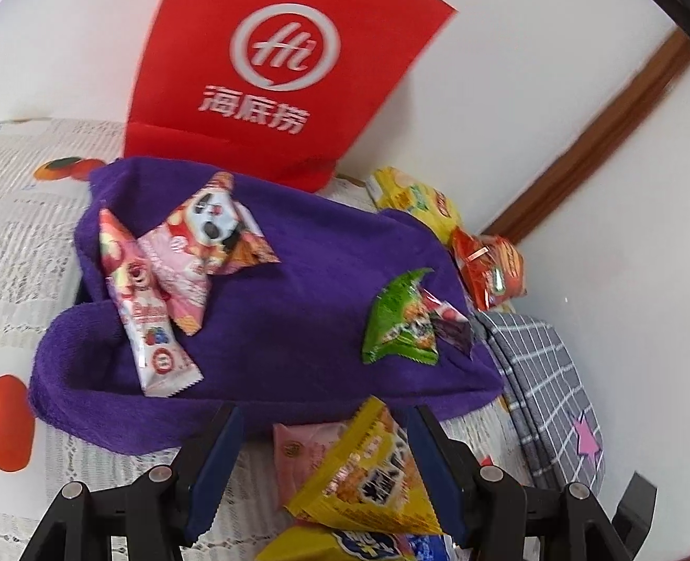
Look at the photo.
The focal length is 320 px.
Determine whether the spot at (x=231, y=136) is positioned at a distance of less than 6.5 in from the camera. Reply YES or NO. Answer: NO
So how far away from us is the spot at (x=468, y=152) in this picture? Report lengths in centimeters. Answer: Around 49.5 cm
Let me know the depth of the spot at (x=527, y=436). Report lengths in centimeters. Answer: Around 28.6 cm
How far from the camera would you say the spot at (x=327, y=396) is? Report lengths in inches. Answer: Around 8.0 in
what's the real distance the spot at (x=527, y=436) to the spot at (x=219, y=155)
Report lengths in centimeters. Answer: Around 43.3 cm
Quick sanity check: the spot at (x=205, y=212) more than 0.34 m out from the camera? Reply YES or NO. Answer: NO
